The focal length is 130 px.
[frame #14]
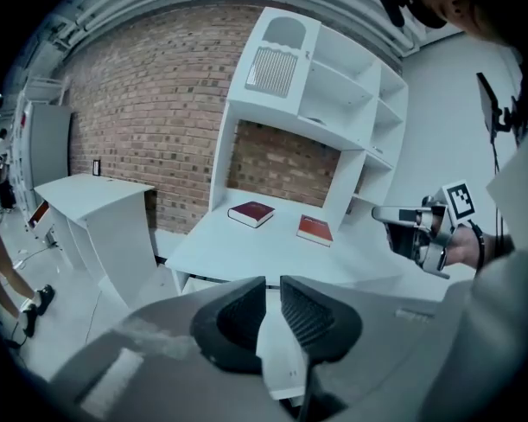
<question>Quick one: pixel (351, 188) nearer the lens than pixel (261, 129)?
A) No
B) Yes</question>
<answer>B</answer>
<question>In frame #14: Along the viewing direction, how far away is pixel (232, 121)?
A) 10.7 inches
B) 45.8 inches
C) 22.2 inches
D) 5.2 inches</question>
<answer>C</answer>
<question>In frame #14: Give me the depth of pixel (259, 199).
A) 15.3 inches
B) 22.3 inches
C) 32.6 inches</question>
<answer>C</answer>
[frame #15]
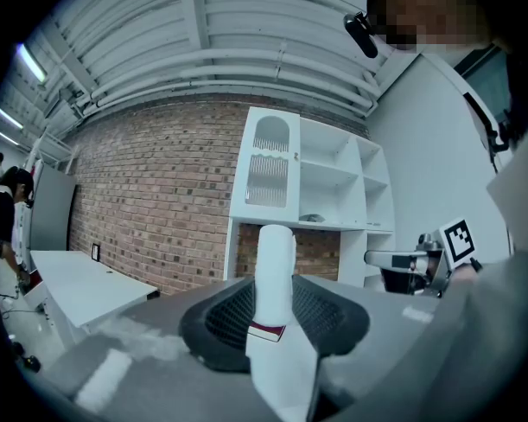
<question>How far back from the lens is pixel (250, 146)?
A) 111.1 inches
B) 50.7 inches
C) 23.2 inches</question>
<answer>C</answer>
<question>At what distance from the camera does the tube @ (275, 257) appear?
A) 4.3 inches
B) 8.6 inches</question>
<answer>A</answer>
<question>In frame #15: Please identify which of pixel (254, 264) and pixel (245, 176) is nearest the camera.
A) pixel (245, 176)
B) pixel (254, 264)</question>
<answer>A</answer>
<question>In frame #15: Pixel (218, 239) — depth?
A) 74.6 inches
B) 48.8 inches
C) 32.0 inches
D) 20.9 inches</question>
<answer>C</answer>
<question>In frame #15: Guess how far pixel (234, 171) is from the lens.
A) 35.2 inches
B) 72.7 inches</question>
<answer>A</answer>
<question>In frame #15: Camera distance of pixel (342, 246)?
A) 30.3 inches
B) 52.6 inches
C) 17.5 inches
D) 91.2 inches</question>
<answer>A</answer>
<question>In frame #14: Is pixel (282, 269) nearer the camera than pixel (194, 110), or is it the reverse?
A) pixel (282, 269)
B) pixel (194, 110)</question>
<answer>A</answer>
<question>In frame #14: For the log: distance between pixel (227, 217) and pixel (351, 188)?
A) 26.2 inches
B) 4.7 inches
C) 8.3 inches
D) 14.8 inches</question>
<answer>A</answer>
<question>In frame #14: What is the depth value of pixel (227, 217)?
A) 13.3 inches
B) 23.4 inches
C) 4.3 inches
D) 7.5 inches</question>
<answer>B</answer>
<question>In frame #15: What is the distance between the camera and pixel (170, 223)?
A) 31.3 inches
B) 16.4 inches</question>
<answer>A</answer>
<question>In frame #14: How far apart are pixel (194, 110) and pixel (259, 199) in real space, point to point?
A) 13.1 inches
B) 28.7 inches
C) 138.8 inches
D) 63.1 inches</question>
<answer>B</answer>
